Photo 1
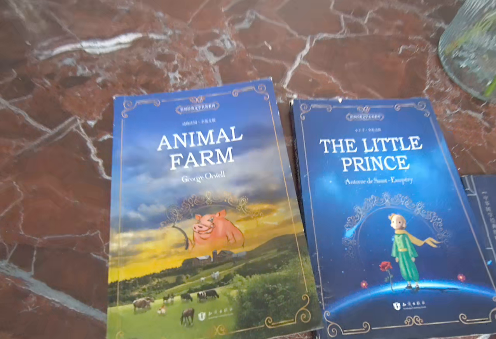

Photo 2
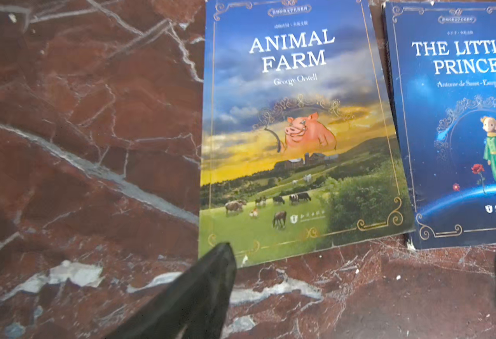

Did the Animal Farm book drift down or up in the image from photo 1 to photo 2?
up
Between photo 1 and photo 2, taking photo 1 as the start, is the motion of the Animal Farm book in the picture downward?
no
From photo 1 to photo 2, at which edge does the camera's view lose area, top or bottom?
top
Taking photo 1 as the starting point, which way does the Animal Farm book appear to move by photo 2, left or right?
right
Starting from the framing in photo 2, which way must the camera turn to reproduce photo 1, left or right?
right
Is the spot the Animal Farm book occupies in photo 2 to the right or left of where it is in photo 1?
right
